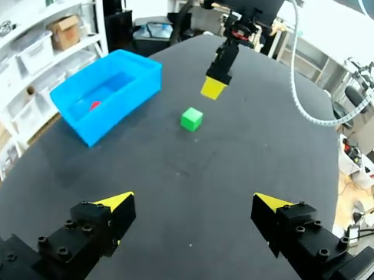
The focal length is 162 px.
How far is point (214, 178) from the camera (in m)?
0.268
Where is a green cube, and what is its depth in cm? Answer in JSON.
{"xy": [192, 118], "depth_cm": 30.3}
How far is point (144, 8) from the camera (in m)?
1.641
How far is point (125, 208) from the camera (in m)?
0.086
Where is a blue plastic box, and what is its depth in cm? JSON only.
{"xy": [125, 105], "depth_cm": 30.3}
